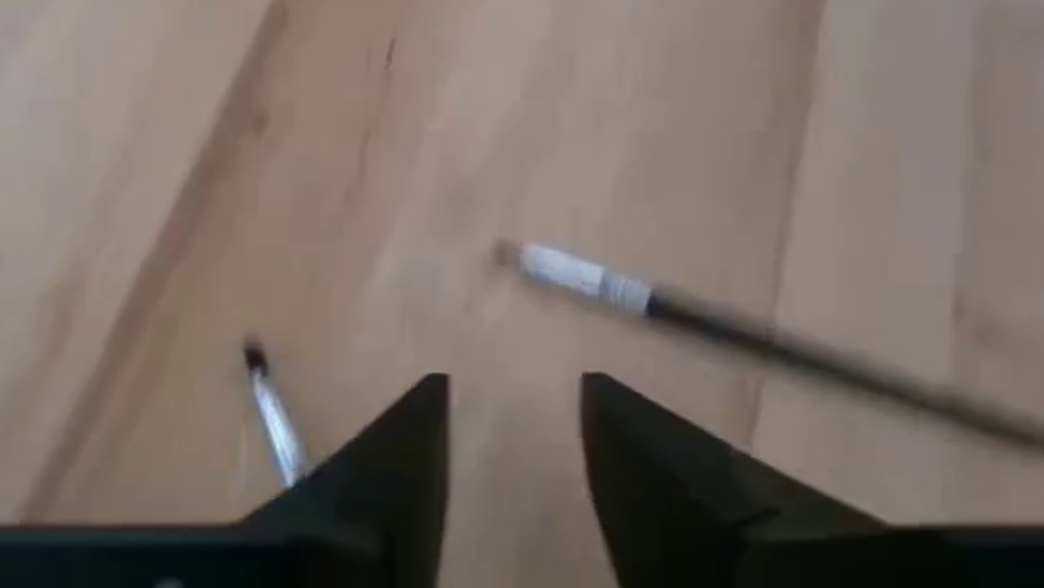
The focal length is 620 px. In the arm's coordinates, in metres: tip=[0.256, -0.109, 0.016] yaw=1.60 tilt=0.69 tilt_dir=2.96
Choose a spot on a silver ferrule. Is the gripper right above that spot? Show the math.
Silver ferrule: at (567, 269)
Spot straight below the gripper: (488, 426)
Offset right in the picture ~ 0.018 m
Offset up in the picture ~ 0.036 m
Picture right, in the arm's axes = (cos(yaw), sin(yaw)) = (cos(1.60), sin(1.60)) = (-0.029, 1.000)
Picture up, in the arm's axes = (-sin(yaw), cos(yaw)) = (-1.000, -0.029)
Move = offset right * picture right + offset up * picture up = 0.018 * (-0.029, 1.000) + 0.036 * (-1.000, -0.029) = (-0.037, 0.017) m
New position = tip + move = (0.256, -0.109) + (-0.037, 0.017) = (0.219, -0.092) m
Distance to move = sqrt((-0.037)**2 + 0.017**2) = 0.041 m
Lined up (within 0.02 m)? 0.041 >= 0.02, so no
